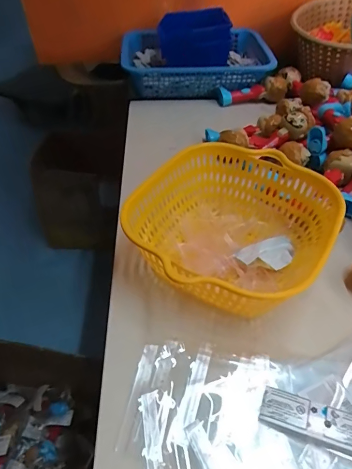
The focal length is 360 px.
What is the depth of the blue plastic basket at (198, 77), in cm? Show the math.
Opposite edges: (120, 64), (277, 60)
Real size ~ 32.5 cm
Size in pixels = sqrt((277 - 120)**2 + (64 - 60)**2) = 157 px
Depth = focal length * real size / size in pixels = 360 * 32.5 / 157 = 74.5 cm
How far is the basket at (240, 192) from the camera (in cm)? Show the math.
Opposite edges: (143, 181), (317, 276)
Real size ~ 21.7 cm
Size in pixels = sqrt((317 - 143)**2 + (276 - 181)**2) = 198 px
Depth = focal length * real size / size in pixels = 360 * 21.7 / 198 = 39.5 cm
